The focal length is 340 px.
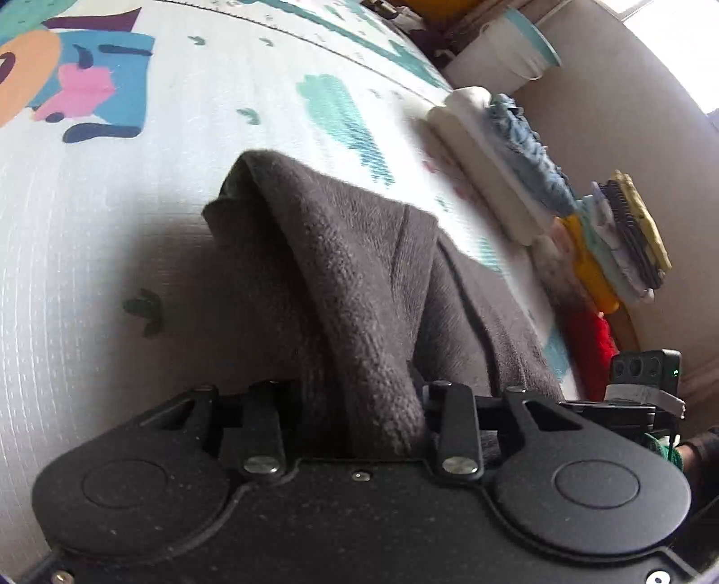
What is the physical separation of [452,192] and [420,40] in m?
1.14

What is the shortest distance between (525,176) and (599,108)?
126.4 centimetres

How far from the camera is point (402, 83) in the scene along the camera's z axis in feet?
1.99

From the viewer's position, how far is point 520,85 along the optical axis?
3.691 feet

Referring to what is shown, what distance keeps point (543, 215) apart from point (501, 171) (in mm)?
102

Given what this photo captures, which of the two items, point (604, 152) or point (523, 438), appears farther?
point (604, 152)

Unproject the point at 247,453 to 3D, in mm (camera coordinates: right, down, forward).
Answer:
(-25, 35, 63)

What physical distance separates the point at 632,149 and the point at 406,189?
1460 millimetres

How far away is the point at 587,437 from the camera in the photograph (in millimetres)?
62

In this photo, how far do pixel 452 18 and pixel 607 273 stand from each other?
1648 millimetres

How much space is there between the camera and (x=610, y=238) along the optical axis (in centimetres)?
45.8

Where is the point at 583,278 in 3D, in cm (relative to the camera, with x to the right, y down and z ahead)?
(40.4, -2.1, 51.3)

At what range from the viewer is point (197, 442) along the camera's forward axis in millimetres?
63

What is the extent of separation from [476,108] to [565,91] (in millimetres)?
1254

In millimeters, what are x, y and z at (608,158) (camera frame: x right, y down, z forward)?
(1128, -601, 1131)

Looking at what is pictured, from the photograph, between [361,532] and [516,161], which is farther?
[516,161]

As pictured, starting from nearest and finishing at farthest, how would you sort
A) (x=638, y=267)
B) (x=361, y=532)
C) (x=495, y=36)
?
(x=361, y=532), (x=638, y=267), (x=495, y=36)

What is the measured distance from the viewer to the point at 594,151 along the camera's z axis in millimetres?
1168

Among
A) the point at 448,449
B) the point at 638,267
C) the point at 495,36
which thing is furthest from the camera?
the point at 495,36

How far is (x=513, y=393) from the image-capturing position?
0.307 feet

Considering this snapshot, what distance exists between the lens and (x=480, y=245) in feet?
1.46

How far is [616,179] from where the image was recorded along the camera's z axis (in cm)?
49.0

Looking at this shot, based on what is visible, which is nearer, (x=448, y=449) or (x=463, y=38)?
(x=448, y=449)
